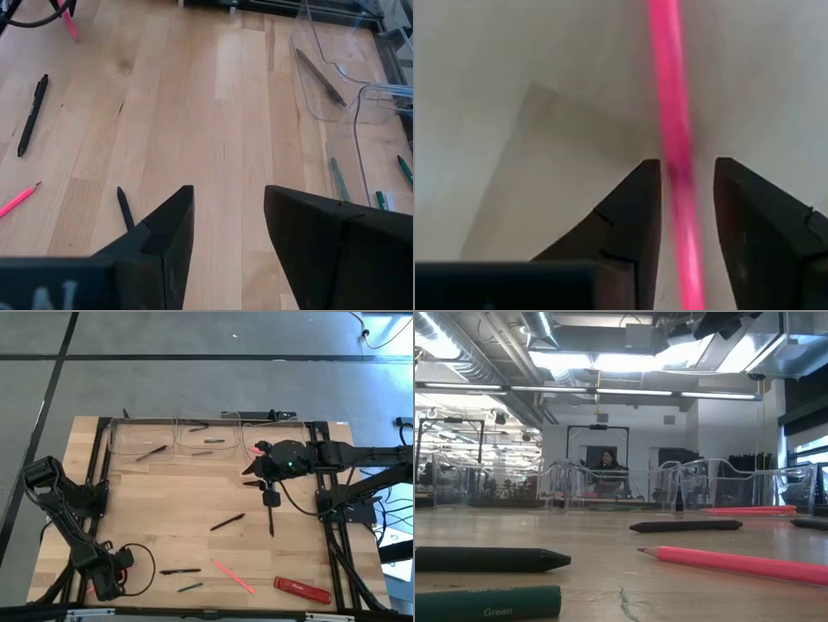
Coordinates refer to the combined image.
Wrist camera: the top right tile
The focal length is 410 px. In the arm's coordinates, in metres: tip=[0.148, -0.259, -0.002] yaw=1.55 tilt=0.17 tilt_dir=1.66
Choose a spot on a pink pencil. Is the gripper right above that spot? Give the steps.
Pink pencil: pixel (665, 27)
Where the gripper would land: (675, 170)
Error right in the picture ≈ -0.003 m
Error up in the picture ≈ 0.040 m
Picture right, in the arm's axes = (cos(yaw), sin(yaw)) = (cos(1.55), sin(1.55)) = (0.021, 1.000)
Picture up, in the arm's axes = (-sin(yaw), cos(yaw)) = (-1.000, 0.021)
Move = error right · picture right + error up · picture up = -0.003 · (0.021, 1.000) + 0.040 · (-1.000, 0.021) = (-0.040, -0.002) m
Goal = tip + move = (0.148, -0.259) + (-0.040, -0.002) = (0.108, -0.261) m
Distance to move = √((-0.040)² + (-0.002)²) = 0.040 m
Lined up (within 0.02 m)? 0.040 ≥ 0.02, so no
